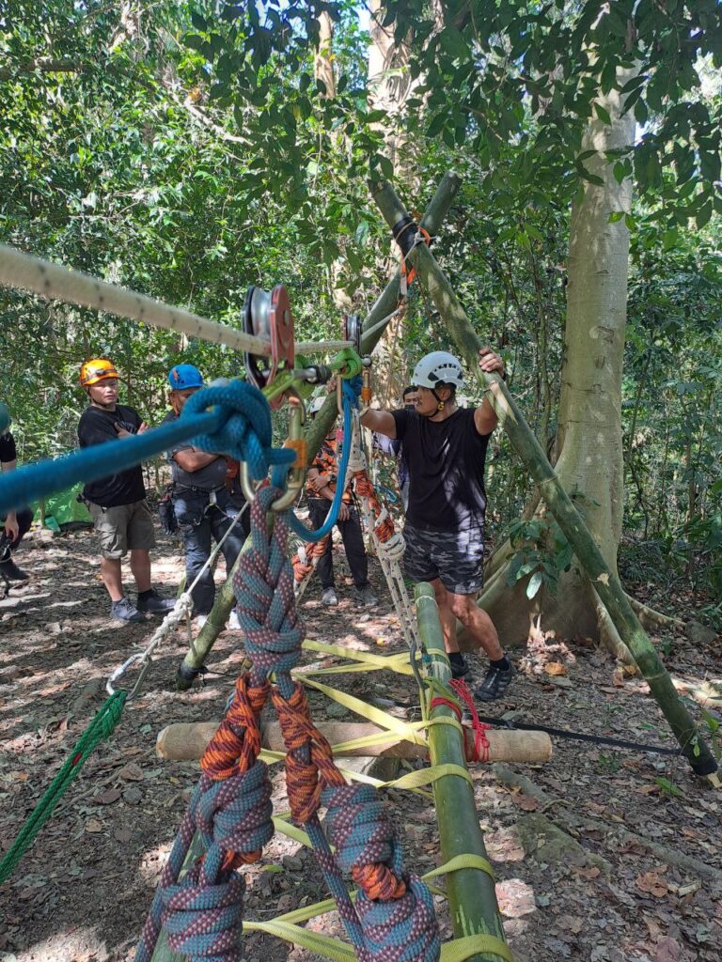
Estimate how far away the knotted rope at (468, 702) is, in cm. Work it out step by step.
Edges: (436, 694), (488, 761)
Physical size: about 25.2 cm
Size in the image = sqrt((488 - 436)^2 + (761 - 694)^2) = 85 px
Focal length: about 620 px
Depth = focal length * physical size / size in the image = 620 * 25.2 / 85 = 183.8 cm
